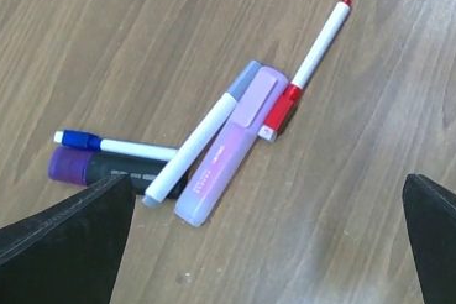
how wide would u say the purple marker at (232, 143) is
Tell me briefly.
0.023 m

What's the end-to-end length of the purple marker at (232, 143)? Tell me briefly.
Probably 0.117 m.

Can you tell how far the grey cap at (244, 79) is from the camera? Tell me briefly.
That's 0.336 m.

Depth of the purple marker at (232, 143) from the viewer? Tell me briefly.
That's 0.325 m.

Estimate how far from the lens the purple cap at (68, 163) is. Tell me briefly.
0.352 m or so.

